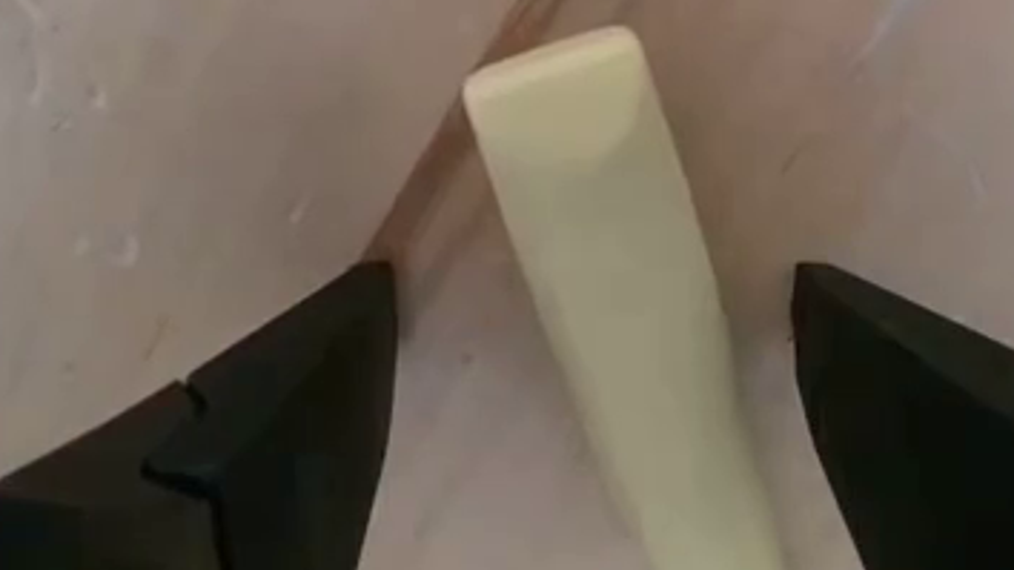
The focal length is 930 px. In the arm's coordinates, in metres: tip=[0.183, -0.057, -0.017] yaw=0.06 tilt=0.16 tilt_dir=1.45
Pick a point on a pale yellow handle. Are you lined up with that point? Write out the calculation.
Pale yellow handle: at (623, 316)
Spot straight below the gripper: (600, 312)
Gap right in the picture ≈ 0.001 m
Gap up in the picture ≈ 0.003 m
Picture right, in the arm's axes = (cos(yaw), sin(yaw)) = (cos(0.06), sin(0.06)) = (0.998, 0.060)
Picture up, in the arm's axes = (-sin(yaw), cos(yaw)) = (-0.060, 0.998)
Move = gap right · picture right + gap up · picture up = 0.001 · (0.998, 0.060) + 0.003 · (-0.060, 0.998) = (0.001, 0.003) m
Goal = tip + move = (0.183, -0.057) + (0.001, 0.003) = (0.184, -0.054) m
Distance to move = √(0.001² + 0.003²) = 0.003 m
Lined up (within 0.02 m)? 0.003 < 0.02, so yes
